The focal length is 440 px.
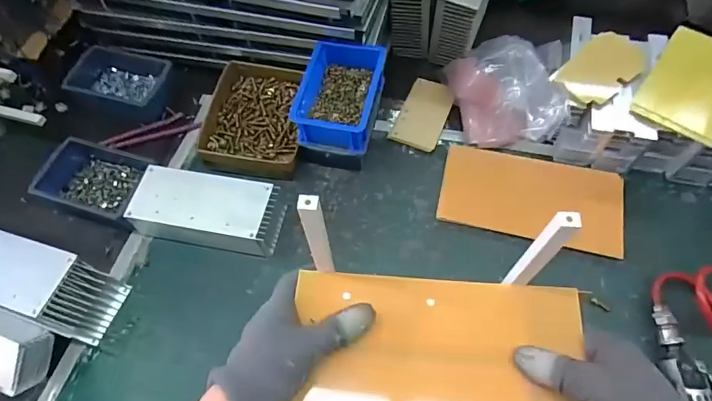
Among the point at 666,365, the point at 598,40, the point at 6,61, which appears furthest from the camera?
the point at 6,61

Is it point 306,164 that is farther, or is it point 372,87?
point 306,164

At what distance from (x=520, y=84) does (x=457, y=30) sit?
0.142m

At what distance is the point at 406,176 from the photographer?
622mm

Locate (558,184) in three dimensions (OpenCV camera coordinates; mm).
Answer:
(280, -23, 609)

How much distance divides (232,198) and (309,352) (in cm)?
29.1

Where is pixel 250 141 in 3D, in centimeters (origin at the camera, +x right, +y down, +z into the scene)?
(-15.5, -8.7, 64.6)

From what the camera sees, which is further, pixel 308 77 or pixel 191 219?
pixel 308 77

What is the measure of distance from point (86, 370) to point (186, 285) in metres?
0.142

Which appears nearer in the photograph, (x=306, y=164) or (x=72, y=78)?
(x=306, y=164)

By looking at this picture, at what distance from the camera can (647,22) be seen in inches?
30.86

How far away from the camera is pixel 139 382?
50.0 cm

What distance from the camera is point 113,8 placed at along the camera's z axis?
2.326 feet

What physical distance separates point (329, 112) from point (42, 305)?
1.339 ft

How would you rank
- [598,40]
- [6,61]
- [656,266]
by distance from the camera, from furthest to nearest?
[6,61] > [598,40] > [656,266]

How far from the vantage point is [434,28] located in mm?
675

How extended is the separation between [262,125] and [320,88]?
10.4 cm

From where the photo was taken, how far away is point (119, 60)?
749 millimetres

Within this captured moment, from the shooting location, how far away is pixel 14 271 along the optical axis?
1.671ft

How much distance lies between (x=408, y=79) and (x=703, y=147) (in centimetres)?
41.5

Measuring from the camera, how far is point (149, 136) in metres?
0.690

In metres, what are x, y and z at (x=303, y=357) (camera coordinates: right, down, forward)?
(-0.037, 0.111, 0.310)

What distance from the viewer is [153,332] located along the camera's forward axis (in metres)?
0.523
